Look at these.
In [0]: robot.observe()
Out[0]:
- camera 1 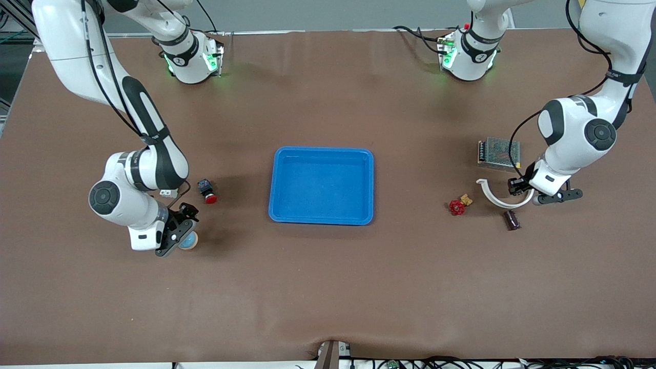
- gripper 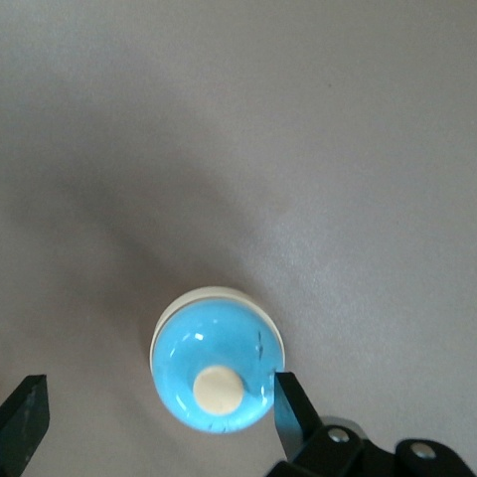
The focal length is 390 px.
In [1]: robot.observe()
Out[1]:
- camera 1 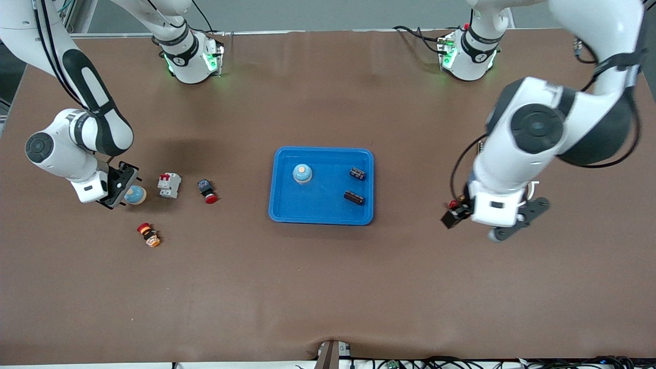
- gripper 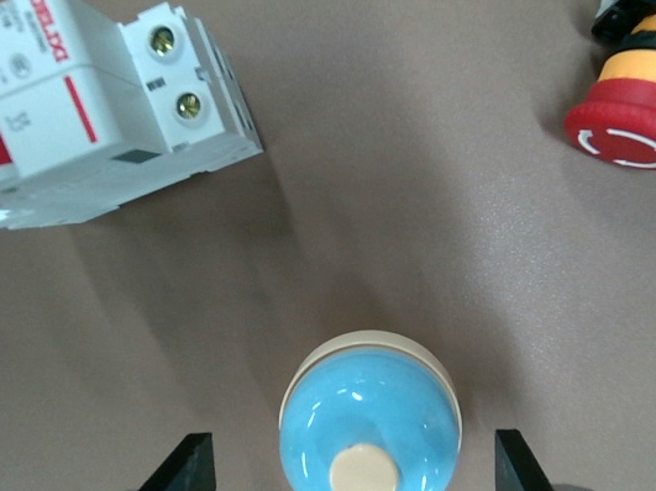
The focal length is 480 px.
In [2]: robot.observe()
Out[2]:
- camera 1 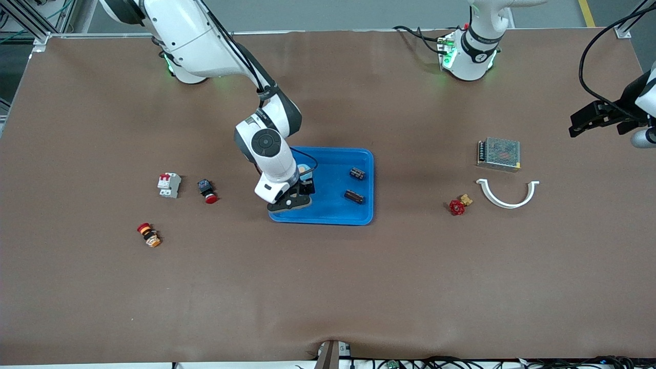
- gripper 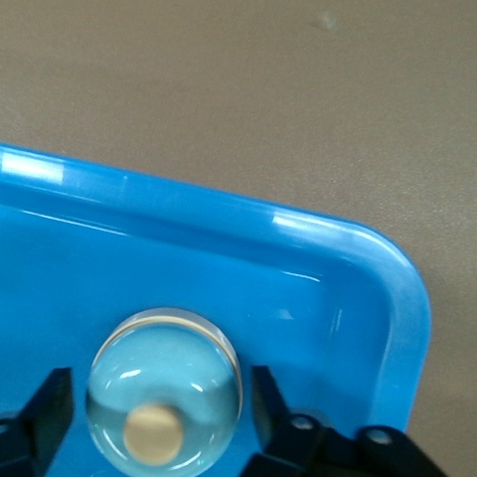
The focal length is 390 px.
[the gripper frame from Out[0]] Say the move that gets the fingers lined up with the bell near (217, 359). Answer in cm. Right: 2.3cm, up: 1.3cm
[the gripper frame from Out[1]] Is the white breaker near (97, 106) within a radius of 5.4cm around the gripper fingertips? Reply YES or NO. NO
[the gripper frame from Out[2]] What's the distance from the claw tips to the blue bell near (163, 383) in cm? 3.4cm
